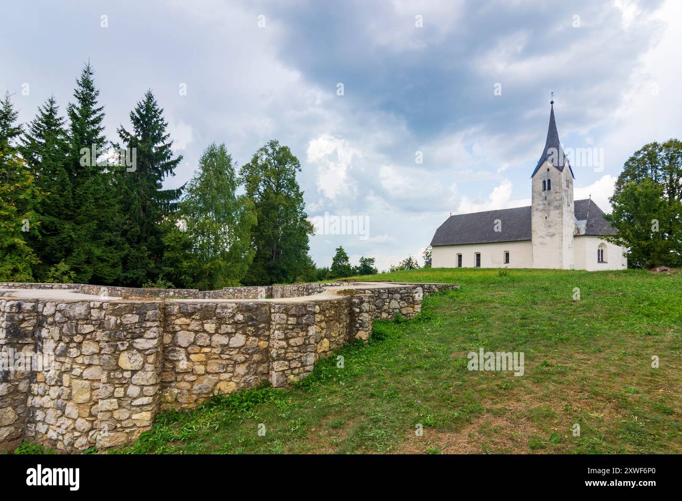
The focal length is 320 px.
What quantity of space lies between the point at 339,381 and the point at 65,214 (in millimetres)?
25764

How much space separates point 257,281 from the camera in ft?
116

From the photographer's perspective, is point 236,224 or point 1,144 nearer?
point 1,144

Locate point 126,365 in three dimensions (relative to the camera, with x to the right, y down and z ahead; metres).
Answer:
(-3.29, 1.76, 4.93)

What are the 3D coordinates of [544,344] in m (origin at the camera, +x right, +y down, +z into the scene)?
(4.63, 2.14, 7.30)

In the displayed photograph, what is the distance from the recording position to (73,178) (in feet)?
77.7

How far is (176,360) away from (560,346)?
25.7 ft

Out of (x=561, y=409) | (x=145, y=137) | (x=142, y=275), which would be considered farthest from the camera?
(x=145, y=137)

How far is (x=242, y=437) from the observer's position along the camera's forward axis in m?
4.59

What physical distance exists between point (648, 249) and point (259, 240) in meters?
32.1

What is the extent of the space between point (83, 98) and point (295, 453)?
34.5 metres

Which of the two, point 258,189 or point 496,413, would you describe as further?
point 258,189

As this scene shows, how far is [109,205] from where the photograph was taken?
25.2 meters

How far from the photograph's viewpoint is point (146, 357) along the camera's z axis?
16.4 ft

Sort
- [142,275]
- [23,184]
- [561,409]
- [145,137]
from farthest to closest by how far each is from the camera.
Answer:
[145,137] > [142,275] > [23,184] > [561,409]

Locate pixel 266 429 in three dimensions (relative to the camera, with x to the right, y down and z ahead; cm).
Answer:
(-111, 267, 478)

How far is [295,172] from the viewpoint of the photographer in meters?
37.2

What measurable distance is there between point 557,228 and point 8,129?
46.4m

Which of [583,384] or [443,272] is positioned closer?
[583,384]

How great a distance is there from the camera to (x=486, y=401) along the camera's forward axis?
5102 mm

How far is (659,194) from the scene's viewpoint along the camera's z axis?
18.7 meters

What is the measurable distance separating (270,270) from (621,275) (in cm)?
3029

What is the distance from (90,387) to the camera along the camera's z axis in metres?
4.91
